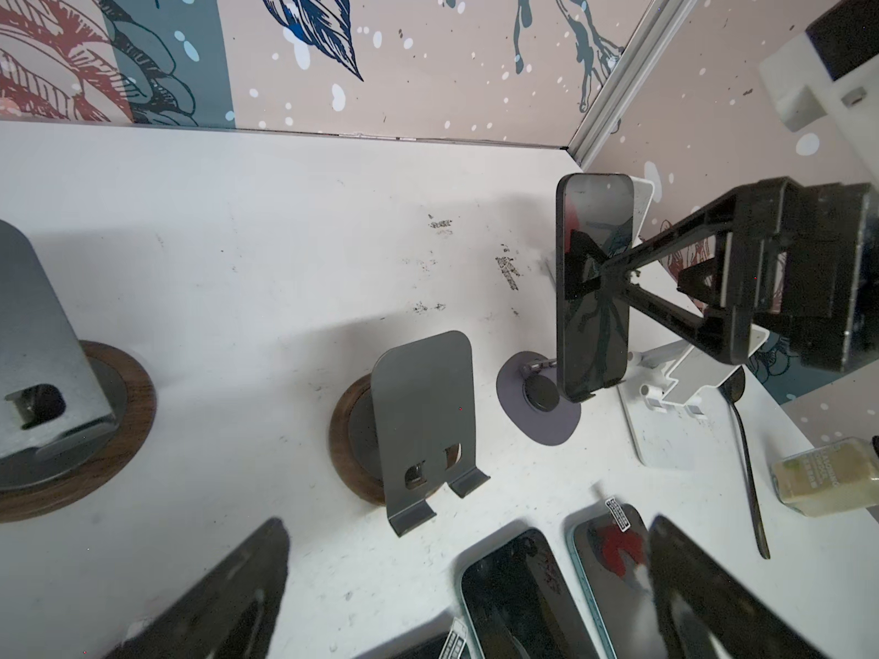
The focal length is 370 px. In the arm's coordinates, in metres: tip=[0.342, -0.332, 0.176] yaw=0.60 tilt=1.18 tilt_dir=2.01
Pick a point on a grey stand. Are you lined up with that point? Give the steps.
Grey stand: pixel (424, 416)
Where the gripper would land if lowered straight down: (358, 598)
Gap right in the picture ≈ 0.015 m
Gap up in the picture ≈ 0.077 m
Picture right, in the arm's axes = (cos(yaw), sin(yaw)) = (cos(0.60), sin(0.60)) = (0.825, 0.565)
Picture up, in the arm's axes = (-sin(yaw), cos(yaw)) = (-0.565, 0.825)
Move = gap right × picture right + gap up × picture up = 0.015 × (0.825, 0.565) + 0.077 × (-0.565, 0.825) = (-0.031, 0.072) m
Goal = tip + move = (0.342, -0.332) + (-0.031, 0.072) = (0.311, -0.260) m
Distance to move = √((-0.031)² + 0.072²) = 0.078 m
Lined up (within 0.02 m)? 0.078 ≥ 0.02, so no
